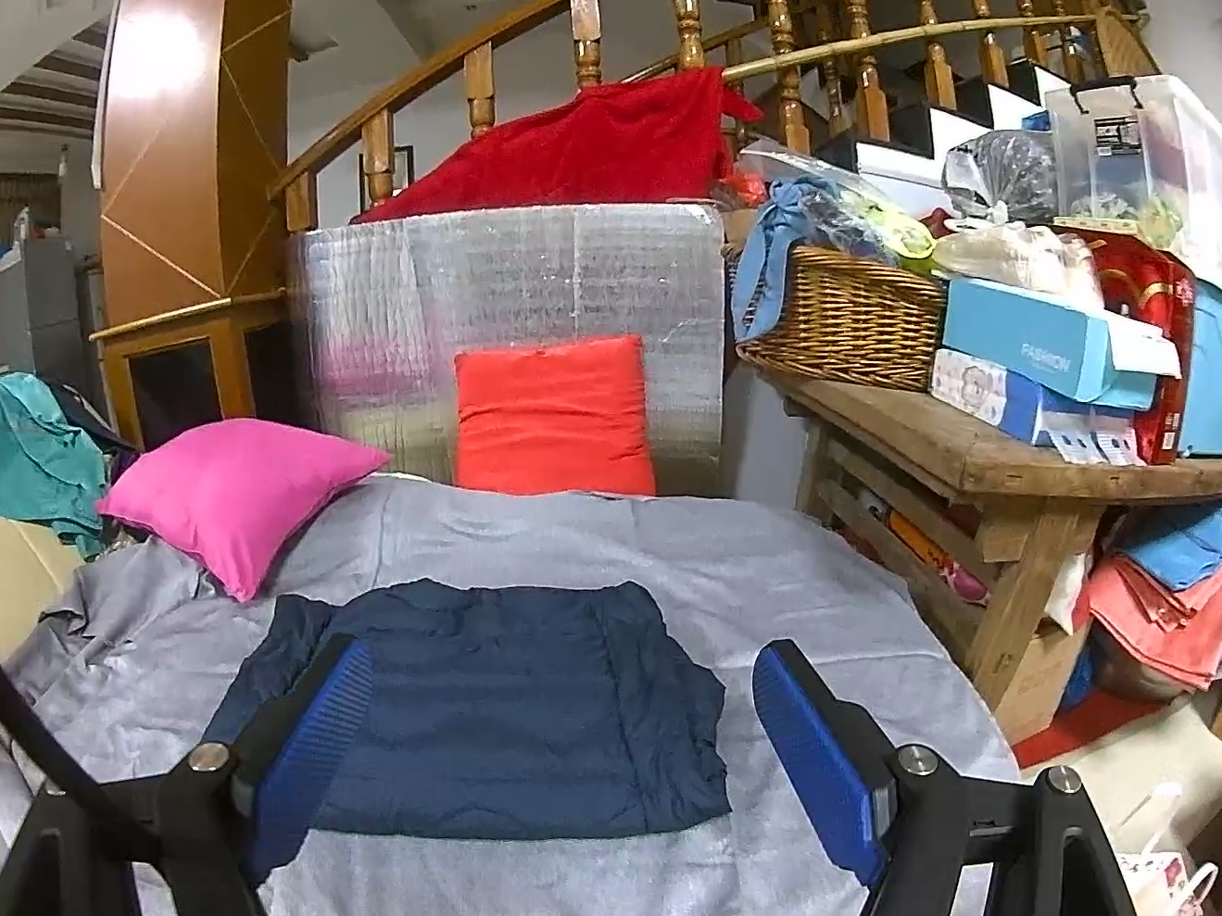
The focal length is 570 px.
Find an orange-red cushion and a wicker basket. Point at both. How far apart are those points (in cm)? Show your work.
Orange-red cushion: pixel (549, 420), depth ≈ 115.4 cm
Wicker basket: pixel (859, 323), depth ≈ 78.1 cm
Offset across the image ≈ 50.5 cm
Depth offset = 115.4 - 78.1 = 37.3 cm
Straight-line distance = √(offset across the image² + depth offset²) = √(50.5² + 37.3²) = 62.8 cm
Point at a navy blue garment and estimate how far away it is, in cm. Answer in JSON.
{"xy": [524, 712], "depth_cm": 48.8}
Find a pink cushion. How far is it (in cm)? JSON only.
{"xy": [225, 490], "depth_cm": 75.1}
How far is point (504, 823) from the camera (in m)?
0.404
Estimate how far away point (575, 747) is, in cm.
44.9
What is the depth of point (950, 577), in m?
0.857
